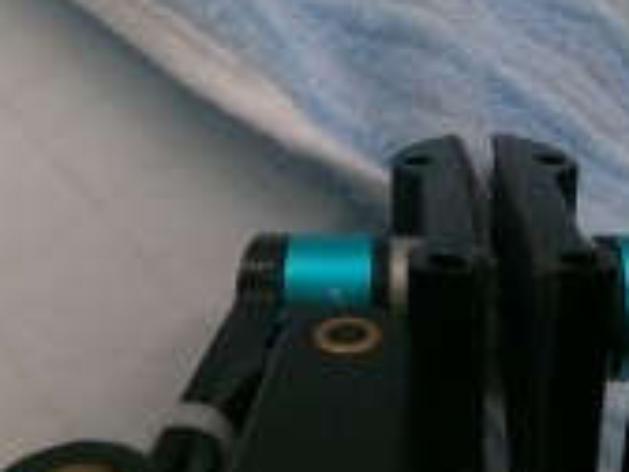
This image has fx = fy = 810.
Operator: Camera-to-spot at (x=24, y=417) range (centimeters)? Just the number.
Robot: 10.4
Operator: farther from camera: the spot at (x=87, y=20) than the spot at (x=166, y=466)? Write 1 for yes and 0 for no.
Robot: 1
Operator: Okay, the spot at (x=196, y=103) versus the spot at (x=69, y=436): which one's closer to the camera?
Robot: spot at (x=69, y=436)
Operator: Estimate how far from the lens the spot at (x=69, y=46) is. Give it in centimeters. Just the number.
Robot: 12.9
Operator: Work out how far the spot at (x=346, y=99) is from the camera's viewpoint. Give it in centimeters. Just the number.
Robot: 11.1
